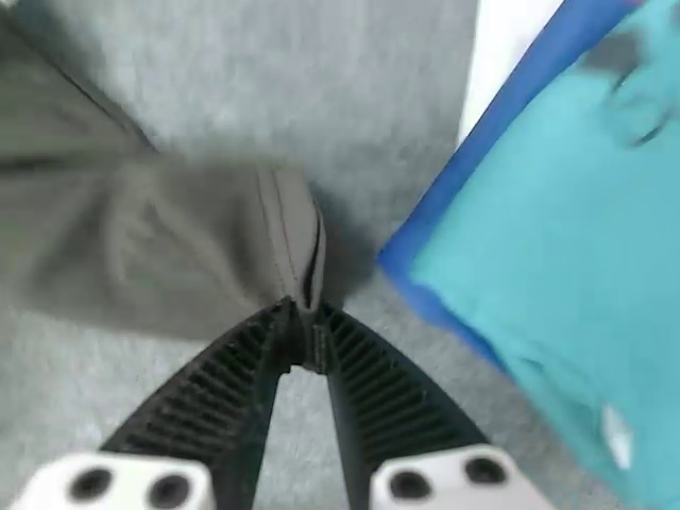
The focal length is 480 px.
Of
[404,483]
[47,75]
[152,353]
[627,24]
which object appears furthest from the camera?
[152,353]

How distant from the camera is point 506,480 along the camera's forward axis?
7.5 cm

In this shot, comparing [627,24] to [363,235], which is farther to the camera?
[363,235]

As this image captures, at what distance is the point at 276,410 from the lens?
0.866 feet

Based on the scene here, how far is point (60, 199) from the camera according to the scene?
218mm

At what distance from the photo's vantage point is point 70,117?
21.1 centimetres

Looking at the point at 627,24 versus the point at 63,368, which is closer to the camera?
the point at 627,24

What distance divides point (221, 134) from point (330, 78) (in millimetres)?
56

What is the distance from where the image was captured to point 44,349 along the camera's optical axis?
254mm

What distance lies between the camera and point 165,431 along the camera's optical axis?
0.282ft

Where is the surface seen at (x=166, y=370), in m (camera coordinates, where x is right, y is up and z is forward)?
(-0.089, -0.064, 0.257)

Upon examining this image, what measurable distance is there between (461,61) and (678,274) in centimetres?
12.0

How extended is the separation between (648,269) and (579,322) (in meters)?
0.03

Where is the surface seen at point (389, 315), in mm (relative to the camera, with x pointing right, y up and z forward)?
(28, -33, 246)

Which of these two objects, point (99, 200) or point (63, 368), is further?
point (63, 368)

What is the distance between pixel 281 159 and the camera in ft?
0.74

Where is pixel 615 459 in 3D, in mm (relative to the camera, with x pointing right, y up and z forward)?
(99, -74, 169)

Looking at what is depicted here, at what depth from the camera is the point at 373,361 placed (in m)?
0.11

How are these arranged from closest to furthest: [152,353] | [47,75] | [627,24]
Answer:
[627,24] → [47,75] → [152,353]

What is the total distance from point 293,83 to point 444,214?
0.316ft

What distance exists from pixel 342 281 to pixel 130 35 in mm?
147

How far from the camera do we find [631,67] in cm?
15.7
